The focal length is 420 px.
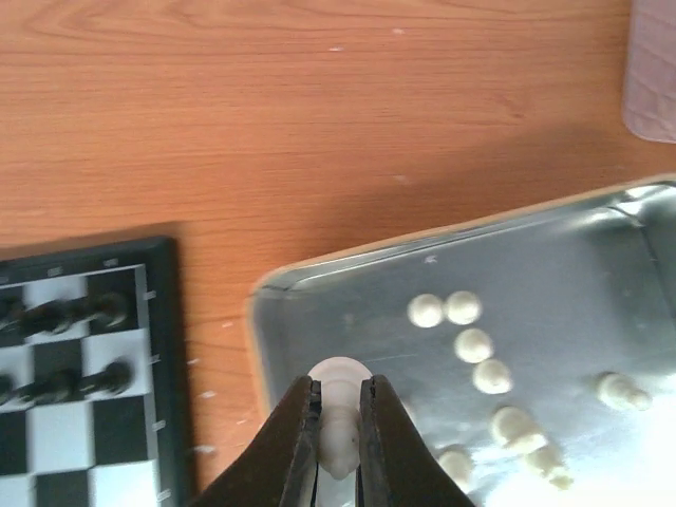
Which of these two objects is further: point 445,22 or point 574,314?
point 445,22

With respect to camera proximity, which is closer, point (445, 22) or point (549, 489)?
point (549, 489)

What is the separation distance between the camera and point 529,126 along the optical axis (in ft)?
0.698

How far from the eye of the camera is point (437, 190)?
0.214 m

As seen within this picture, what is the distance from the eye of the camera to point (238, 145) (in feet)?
0.755

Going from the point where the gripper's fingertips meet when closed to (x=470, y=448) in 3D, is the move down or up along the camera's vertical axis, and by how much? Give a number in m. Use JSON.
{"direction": "down", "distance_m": 0.059}

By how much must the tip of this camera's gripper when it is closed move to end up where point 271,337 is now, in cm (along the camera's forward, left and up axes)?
(9.0, 3.1, -0.6)

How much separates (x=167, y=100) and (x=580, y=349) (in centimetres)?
25.6

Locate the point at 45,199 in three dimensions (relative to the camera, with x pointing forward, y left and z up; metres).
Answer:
(0.240, 0.171, 0.031)

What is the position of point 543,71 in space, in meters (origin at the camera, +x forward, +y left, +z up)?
(0.216, -0.109, 0.095)

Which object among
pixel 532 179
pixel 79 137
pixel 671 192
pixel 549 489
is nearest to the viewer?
pixel 671 192

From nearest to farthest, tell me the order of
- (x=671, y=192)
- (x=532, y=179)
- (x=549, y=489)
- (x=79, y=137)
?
(x=671, y=192), (x=549, y=489), (x=532, y=179), (x=79, y=137)

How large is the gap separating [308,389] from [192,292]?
157 millimetres

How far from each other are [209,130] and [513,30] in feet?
0.577

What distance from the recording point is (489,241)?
0.662 feet

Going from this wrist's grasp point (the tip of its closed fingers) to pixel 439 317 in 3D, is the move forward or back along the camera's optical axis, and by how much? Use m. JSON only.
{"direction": "forward", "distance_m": 0.103}

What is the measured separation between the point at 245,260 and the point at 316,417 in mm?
147

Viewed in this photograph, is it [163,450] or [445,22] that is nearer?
[163,450]

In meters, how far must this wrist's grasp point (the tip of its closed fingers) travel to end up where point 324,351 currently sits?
0.110

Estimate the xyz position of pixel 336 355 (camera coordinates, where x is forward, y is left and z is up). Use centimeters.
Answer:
(20.3, 0.1, -5.1)

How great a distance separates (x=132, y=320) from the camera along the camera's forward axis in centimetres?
20.6

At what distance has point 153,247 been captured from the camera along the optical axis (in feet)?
0.696

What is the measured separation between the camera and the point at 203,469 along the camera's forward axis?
0.680ft

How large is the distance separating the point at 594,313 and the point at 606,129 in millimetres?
94

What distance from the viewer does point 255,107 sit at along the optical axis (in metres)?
0.232

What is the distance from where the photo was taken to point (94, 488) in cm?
19.7

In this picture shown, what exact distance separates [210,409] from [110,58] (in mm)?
215
